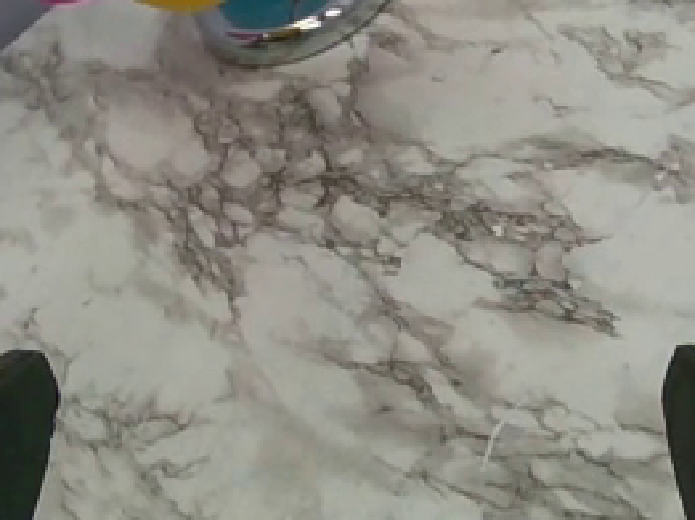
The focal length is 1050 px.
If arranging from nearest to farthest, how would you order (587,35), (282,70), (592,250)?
(592,250) → (587,35) → (282,70)

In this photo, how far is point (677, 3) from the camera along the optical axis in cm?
59.2

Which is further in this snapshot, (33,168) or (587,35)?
(33,168)

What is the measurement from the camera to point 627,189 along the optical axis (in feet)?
1.718

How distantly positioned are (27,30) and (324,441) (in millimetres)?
475

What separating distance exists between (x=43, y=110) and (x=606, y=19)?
15.44 inches

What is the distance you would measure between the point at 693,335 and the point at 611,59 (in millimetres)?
190

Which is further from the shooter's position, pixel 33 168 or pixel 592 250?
pixel 33 168

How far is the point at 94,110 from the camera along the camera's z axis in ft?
2.373

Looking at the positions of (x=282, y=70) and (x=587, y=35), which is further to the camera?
(x=282, y=70)

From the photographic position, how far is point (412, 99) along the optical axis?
24.35 inches

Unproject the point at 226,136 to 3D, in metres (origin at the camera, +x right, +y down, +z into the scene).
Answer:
(-0.075, -0.077, 0.656)

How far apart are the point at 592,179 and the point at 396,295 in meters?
0.118

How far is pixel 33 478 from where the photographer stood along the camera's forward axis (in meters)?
0.143

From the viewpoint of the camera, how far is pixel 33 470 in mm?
143

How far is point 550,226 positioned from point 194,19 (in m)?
0.328

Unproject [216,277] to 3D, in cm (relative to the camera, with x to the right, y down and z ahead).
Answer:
(-7.2, 0.9, 58.7)

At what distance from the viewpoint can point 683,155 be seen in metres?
0.524

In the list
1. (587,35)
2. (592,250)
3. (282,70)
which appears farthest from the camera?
(282,70)

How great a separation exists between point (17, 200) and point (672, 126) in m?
0.416

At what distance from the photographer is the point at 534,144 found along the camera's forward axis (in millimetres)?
564

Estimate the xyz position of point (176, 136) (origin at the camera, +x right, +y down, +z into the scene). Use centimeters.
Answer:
(-10.9, -7.9, 67.4)

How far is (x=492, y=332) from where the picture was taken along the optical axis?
0.501 m
